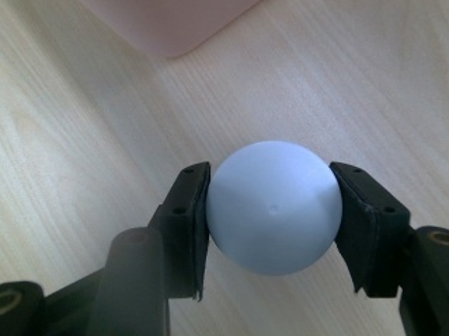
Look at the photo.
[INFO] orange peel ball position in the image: Not in frame
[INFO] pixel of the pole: No pole in view
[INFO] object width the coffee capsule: No coffee capsule in this image
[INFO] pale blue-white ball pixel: [272, 216]
